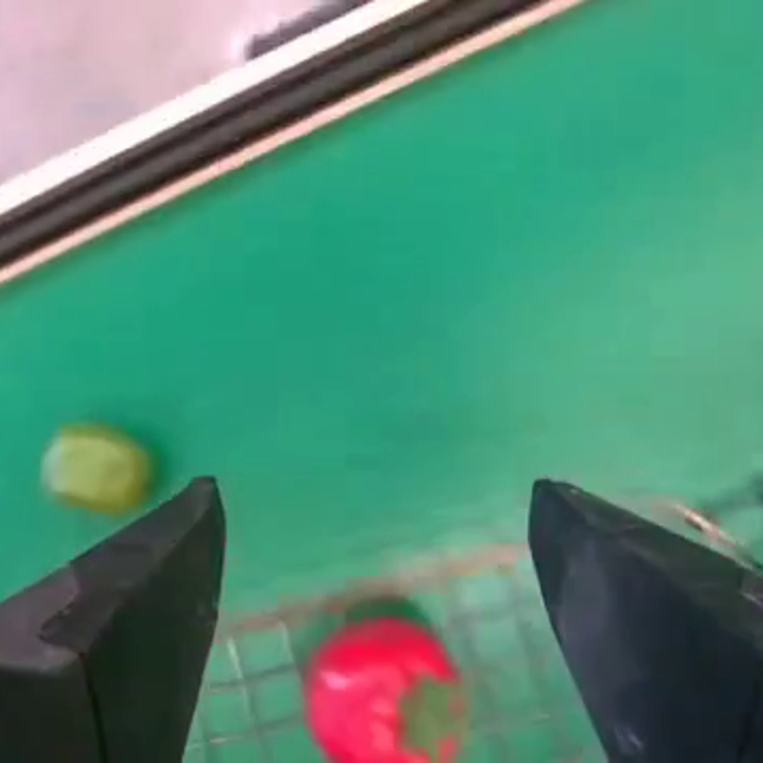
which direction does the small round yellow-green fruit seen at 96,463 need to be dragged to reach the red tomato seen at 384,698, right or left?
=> Right
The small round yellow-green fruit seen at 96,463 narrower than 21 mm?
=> No
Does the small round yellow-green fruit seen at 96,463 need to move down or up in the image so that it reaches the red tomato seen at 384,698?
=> Down
